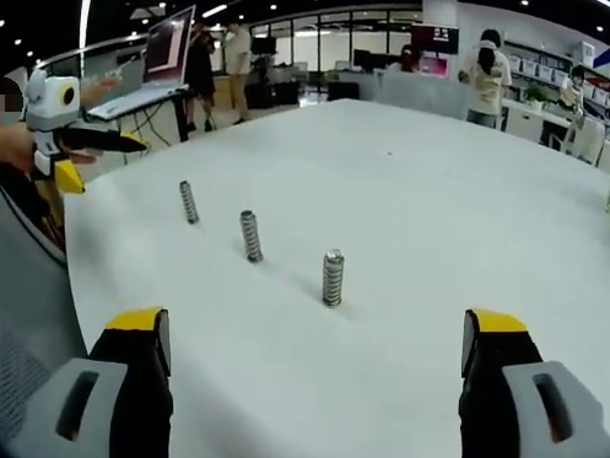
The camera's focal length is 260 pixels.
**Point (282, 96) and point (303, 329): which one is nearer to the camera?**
Between point (282, 96) and point (303, 329), the one closer to the camera is point (303, 329).

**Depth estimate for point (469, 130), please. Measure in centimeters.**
From the lens, point (469, 130) is about 73.6 centimetres away.

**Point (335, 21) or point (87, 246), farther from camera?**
Of point (335, 21) and point (87, 246), the one farther from the camera is point (335, 21).

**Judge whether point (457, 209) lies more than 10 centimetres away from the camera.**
yes

